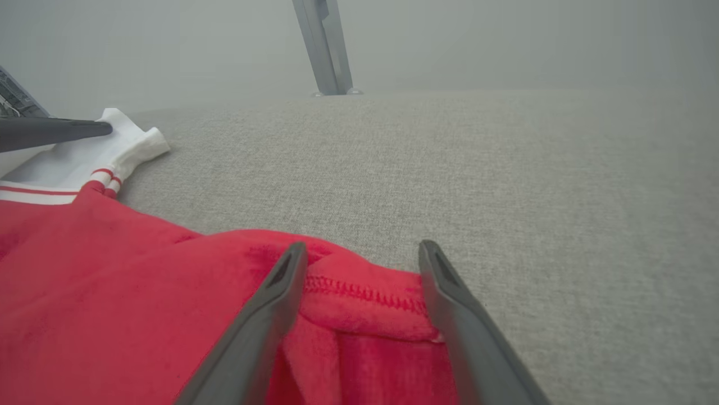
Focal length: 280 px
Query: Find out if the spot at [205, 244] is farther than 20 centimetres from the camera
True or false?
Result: False.
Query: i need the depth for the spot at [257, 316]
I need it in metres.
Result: About 0.074 metres.
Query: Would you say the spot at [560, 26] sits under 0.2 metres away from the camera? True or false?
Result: False.
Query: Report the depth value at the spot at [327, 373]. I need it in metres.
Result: About 0.088 metres.
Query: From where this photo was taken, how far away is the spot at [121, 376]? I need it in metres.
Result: About 0.094 metres.
